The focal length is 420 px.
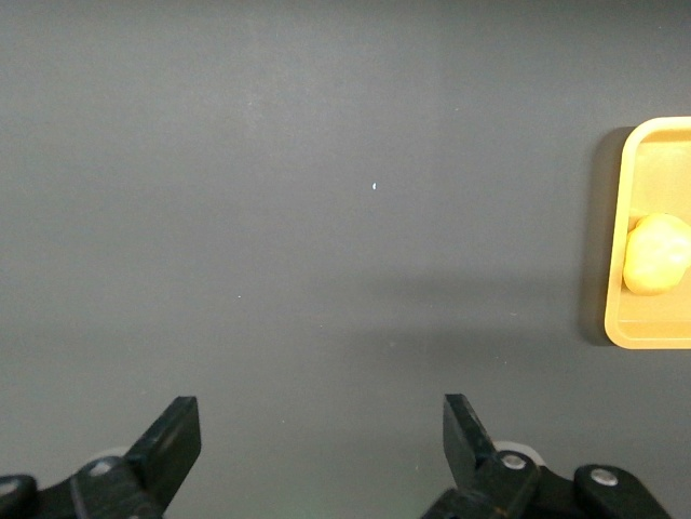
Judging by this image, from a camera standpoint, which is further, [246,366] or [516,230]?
[246,366]

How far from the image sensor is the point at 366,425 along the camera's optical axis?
56.5 centimetres

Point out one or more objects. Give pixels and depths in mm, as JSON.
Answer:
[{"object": "tray", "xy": [648, 331], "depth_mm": 502}, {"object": "potato", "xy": [654, 254], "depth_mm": 456}]

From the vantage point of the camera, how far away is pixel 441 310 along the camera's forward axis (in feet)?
1.728

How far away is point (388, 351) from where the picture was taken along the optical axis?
1.776 ft

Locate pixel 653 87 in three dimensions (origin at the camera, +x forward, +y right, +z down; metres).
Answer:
(0.461, 0.339, -0.197)

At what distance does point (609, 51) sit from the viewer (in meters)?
0.456

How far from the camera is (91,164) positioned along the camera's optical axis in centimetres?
50.8

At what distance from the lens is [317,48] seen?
18.46 inches

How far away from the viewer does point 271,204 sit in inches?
19.99

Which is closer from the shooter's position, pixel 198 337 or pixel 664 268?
pixel 664 268

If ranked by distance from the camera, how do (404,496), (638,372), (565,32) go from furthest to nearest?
(404,496) > (638,372) > (565,32)

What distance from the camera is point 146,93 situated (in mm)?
487

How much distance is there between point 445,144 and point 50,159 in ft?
1.570

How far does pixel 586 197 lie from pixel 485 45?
0.210m

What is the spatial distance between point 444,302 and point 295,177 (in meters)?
0.238

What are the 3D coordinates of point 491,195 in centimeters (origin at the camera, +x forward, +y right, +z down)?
(49.3, 16.9, -8.1)

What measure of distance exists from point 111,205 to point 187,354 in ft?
0.694
